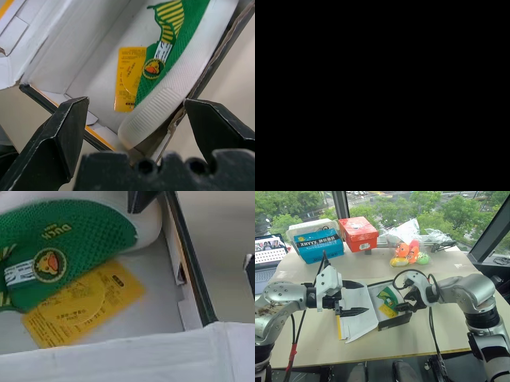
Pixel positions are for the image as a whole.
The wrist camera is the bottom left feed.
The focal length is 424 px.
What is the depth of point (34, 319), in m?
0.27
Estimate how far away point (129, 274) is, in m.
0.27
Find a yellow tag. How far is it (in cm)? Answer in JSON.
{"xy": [82, 305], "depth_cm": 26.6}
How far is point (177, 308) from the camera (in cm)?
25.6
